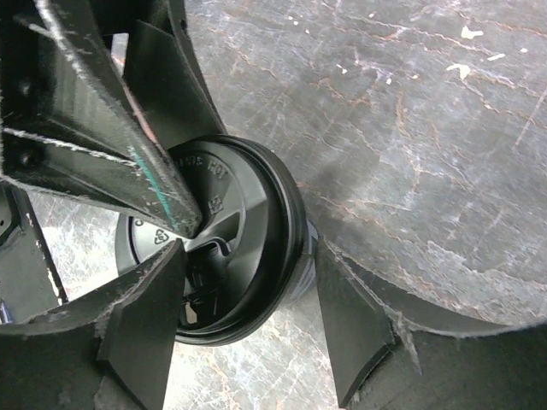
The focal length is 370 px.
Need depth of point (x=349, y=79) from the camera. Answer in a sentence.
As far as I can tell, point (x=349, y=79) is 25 cm from the camera.
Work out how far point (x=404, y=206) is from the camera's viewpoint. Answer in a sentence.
The range from the camera to point (x=404, y=206) is 22 cm.
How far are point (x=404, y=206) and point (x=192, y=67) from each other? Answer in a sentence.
Point (x=404, y=206) and point (x=192, y=67) sit about 14 cm from each other.
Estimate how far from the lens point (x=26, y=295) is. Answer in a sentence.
The estimated depth of point (x=26, y=295) from the camera is 32 cm.
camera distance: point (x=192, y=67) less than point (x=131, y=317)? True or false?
False
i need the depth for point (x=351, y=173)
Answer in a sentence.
Point (x=351, y=173) appears at a camera distance of 24 cm.
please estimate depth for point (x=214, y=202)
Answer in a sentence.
The camera's distance to point (x=214, y=202) comes out to 15 cm.
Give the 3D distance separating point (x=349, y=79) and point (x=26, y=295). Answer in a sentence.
distance from point (x=349, y=79) to point (x=26, y=295) is roughly 33 cm
